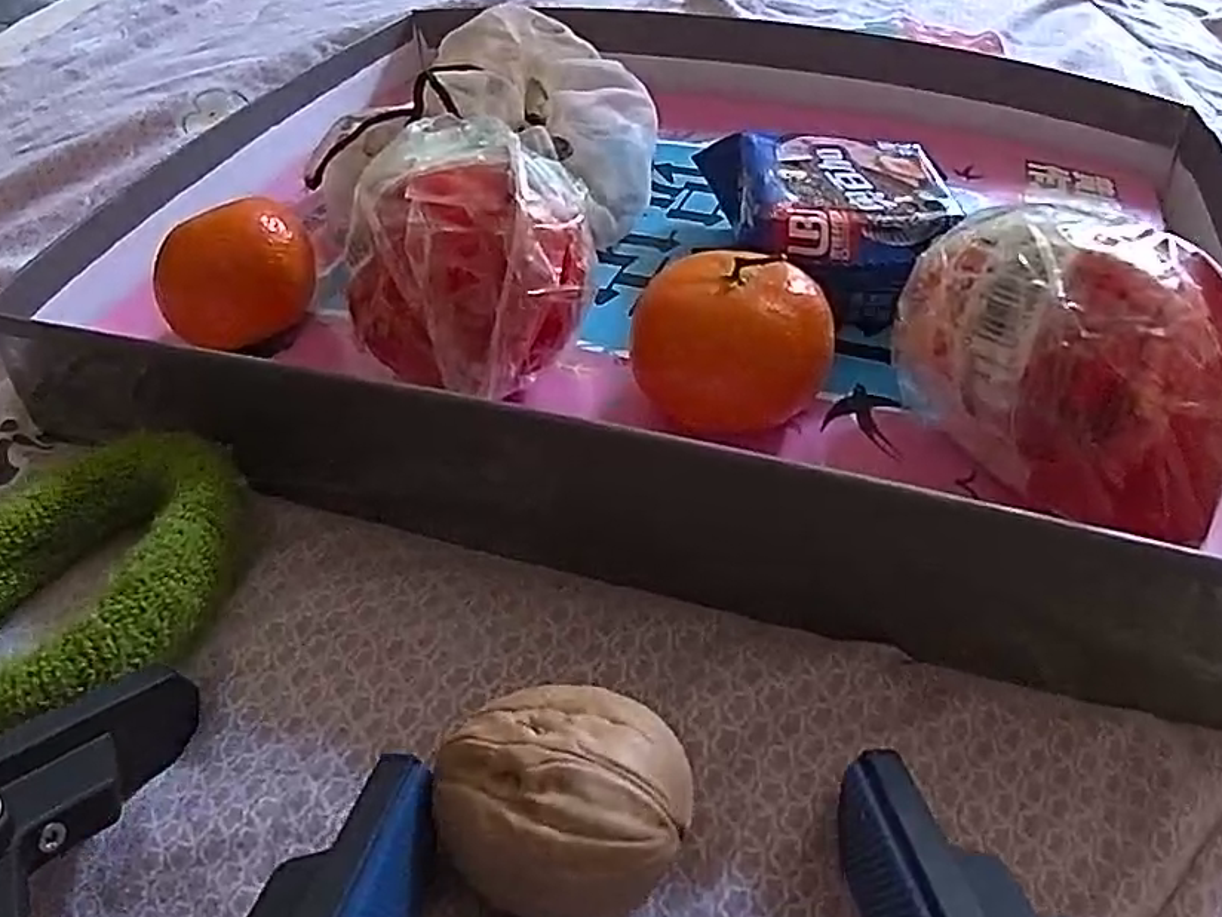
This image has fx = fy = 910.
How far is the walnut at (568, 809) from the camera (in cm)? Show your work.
Physical size ≈ 3.2 cm
Edges: (432, 809), (693, 809)
Size in pixels = 693 - 432 = 261 px
Distance from the camera = focal length * physical size / size in pixels = 910 * 3.2 / 261 = 11.2 cm
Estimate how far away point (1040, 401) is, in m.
0.134
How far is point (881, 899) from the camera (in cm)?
9.9
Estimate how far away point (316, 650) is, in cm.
14.5
